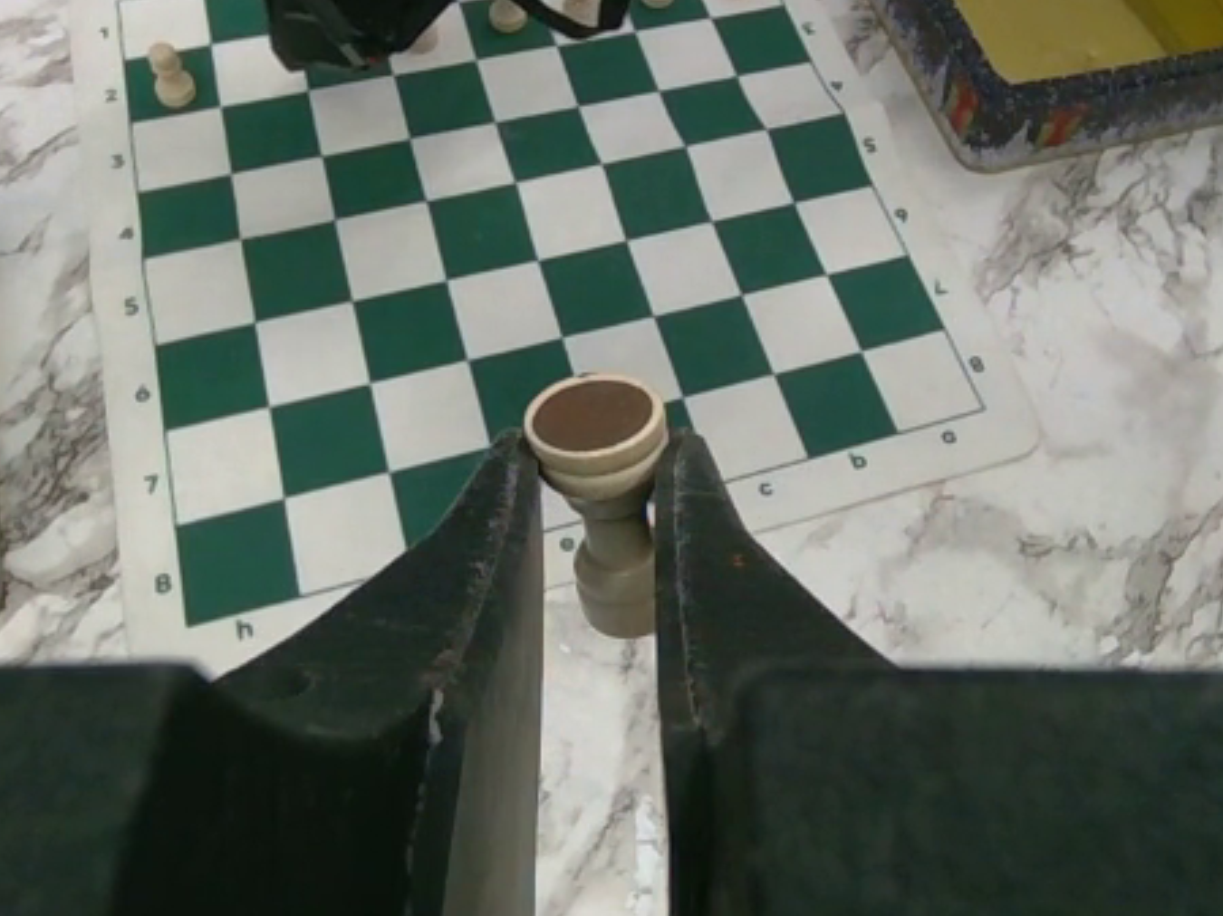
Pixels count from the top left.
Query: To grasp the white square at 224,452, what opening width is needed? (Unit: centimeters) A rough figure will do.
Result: 4 cm
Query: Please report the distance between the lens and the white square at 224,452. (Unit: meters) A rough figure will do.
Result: 0.42 m
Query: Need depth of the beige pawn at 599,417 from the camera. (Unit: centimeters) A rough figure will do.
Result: 14 cm
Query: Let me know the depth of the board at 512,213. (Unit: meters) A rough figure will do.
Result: 0.48 m
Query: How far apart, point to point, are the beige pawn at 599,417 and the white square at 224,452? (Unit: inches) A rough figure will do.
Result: 13 in
